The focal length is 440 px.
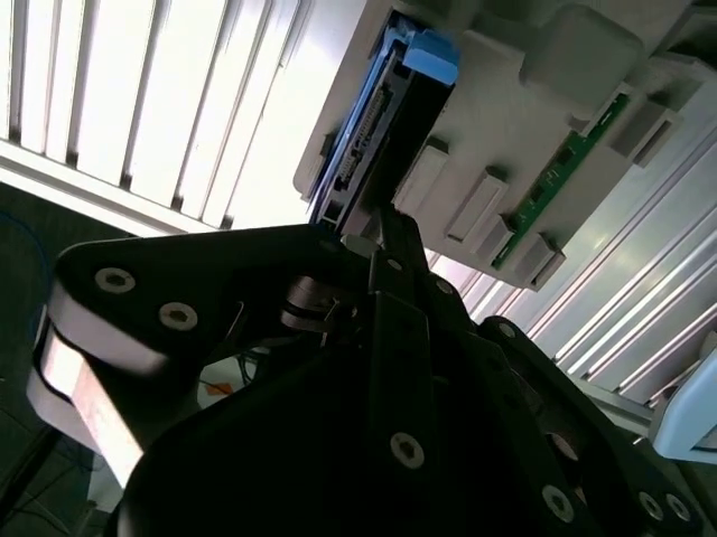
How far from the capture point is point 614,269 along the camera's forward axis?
13.91 inches

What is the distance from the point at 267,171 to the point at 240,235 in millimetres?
231

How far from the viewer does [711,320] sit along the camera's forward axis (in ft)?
1.237

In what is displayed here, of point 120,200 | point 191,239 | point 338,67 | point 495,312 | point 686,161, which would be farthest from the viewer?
point 495,312

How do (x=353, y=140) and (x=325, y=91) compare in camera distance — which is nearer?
(x=353, y=140)

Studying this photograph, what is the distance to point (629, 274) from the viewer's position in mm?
355

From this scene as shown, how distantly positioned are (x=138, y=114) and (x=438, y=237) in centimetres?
23.1

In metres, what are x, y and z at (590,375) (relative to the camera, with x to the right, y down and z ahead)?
(0.222, 0.104, 0.419)

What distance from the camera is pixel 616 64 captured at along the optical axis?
0.470 feet

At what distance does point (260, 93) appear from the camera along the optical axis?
0.962ft

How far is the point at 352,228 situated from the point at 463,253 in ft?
0.630

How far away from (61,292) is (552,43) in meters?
0.155

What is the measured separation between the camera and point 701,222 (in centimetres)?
32.8

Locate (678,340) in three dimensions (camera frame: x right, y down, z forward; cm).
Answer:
(28.6, 6.7, 39.1)

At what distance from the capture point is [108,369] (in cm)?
7.4

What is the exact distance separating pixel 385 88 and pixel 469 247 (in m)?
0.212

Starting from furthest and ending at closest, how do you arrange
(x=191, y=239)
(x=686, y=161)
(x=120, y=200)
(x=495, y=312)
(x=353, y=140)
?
(x=495, y=312) → (x=120, y=200) → (x=686, y=161) → (x=353, y=140) → (x=191, y=239)

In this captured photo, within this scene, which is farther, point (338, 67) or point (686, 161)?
point (686, 161)

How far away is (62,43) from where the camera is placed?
11.04 inches

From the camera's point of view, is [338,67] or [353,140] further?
[338,67]

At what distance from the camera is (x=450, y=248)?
341mm

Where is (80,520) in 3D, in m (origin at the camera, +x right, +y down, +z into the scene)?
(-1.285, 1.184, 2.033)

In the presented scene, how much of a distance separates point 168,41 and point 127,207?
0.133 m
